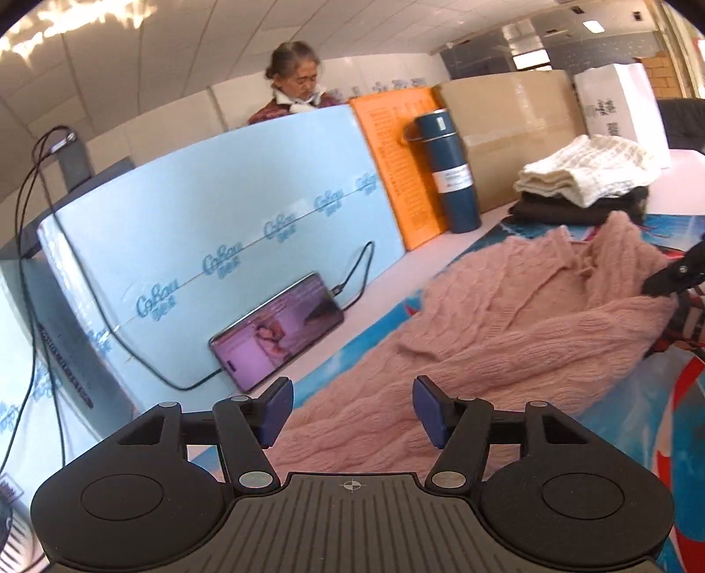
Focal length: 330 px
How wide does the smartphone at x=278, y=335 measure? Round it.
Answer: 3 inches
From the folded cream knit at x=591, y=170, how far is the pale blue carton at x=212, y=229?
A: 19 inches B: 10 inches
Answer: A
